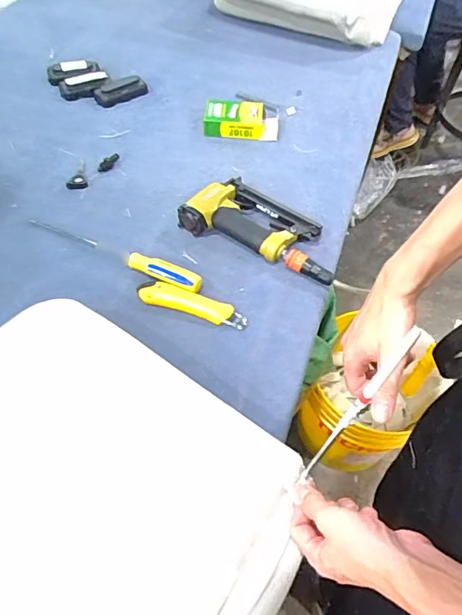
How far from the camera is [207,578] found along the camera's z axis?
0.432 metres

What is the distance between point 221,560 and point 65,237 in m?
0.515

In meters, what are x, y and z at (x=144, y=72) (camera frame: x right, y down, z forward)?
(-0.198, -0.536, 1.043)

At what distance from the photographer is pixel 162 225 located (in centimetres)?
74.1

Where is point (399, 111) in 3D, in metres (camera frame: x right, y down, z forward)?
(0.805, -0.936, 2.181)

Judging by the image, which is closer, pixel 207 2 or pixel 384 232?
pixel 207 2

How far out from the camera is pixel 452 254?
430 mm

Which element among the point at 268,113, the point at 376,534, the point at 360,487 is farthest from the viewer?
the point at 360,487

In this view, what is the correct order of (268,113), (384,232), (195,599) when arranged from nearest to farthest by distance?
(195,599)
(268,113)
(384,232)

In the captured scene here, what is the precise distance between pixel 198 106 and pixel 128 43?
0.320 m

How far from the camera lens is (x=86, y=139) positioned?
34.71 inches

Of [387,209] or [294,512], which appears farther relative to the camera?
[387,209]

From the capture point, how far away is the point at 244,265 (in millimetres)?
708

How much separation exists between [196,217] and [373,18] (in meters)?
1.057

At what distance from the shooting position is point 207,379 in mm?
583

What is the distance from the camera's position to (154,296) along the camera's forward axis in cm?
64.7

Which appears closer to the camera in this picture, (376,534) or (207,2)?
(376,534)

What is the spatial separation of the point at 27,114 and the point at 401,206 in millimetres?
1602

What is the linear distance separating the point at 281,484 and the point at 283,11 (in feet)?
3.985

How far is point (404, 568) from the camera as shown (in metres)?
0.350

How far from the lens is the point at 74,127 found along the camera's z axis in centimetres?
90.2

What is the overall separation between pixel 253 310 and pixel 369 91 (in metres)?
0.690

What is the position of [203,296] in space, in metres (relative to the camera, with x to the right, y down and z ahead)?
(-0.040, -0.015, 0.652)
